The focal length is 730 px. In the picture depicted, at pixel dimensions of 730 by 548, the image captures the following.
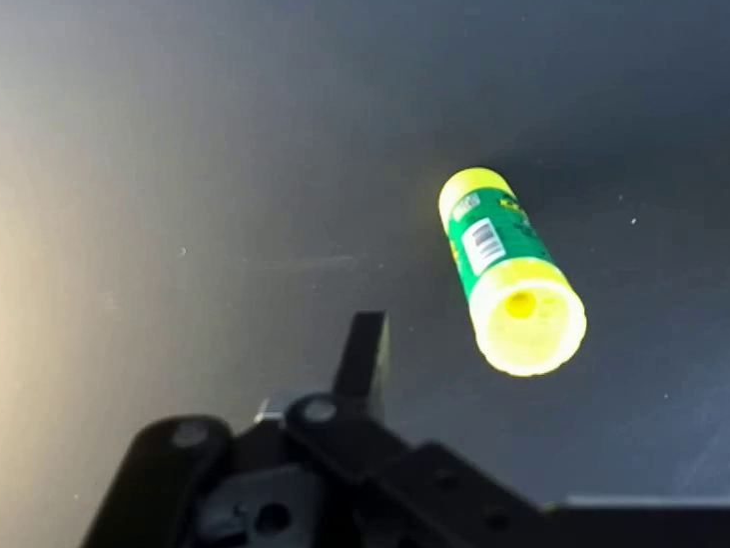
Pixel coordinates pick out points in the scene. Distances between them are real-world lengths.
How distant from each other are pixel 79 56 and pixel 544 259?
0.190 meters

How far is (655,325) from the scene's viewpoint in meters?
0.330

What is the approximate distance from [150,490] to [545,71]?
0.235 meters

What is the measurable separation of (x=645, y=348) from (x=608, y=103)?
120 mm

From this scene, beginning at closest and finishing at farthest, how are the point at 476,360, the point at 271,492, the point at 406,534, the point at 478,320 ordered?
the point at 406,534 → the point at 271,492 → the point at 478,320 → the point at 476,360

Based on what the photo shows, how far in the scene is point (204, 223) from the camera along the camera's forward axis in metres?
0.310

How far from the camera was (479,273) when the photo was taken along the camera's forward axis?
0.712ft

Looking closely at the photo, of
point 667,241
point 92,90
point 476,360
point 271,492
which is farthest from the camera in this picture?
point 476,360

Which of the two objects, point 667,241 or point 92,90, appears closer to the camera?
point 92,90

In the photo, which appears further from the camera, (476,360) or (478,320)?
(476,360)

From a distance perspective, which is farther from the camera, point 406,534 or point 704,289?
point 704,289

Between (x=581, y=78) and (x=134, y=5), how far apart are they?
0.561 feet

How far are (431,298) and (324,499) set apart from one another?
214 millimetres

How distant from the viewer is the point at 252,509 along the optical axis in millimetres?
116

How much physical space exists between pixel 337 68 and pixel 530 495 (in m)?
0.231

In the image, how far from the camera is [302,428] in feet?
0.371

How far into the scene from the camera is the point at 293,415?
0.117 meters

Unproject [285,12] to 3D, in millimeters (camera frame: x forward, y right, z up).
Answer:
(276, -29, 97)

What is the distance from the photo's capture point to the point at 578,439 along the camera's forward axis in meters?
0.355

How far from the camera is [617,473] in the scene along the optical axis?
0.364 meters

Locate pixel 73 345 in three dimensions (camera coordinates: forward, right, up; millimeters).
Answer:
(333, -124, -30)

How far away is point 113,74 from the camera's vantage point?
28.6 centimetres

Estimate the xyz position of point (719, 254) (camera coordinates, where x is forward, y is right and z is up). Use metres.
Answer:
(0.315, 0.160, 0.009)
